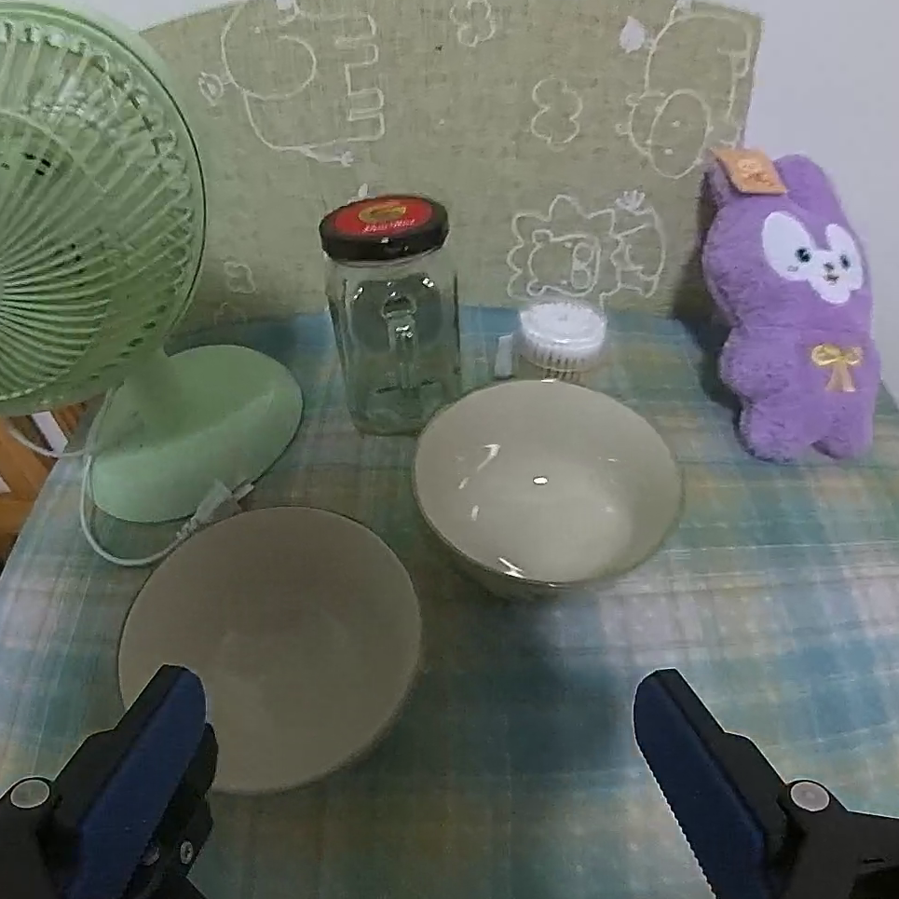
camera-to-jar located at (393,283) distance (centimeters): 28.5
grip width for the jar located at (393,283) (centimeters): 7.0
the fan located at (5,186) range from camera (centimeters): 13.9
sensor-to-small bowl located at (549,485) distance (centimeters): 29.6
